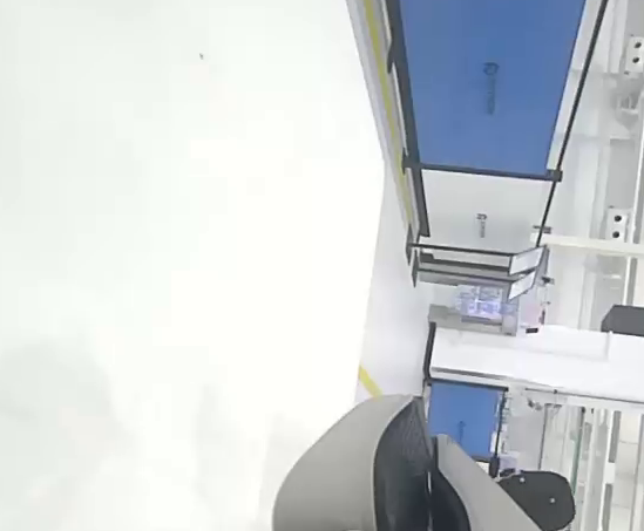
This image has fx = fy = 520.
Operator: What margin of depth does point [333, 106] have over point [68, 5] in m? Round it.
Robot: 0.3 m
Operator: What margin of depth does point [547, 96] have over point [262, 243] in m? Round it.
Robot: 1.9 m
Operator: What margin of depth does point [424, 186] have over point [475, 43] in m? Round it.
Robot: 0.8 m
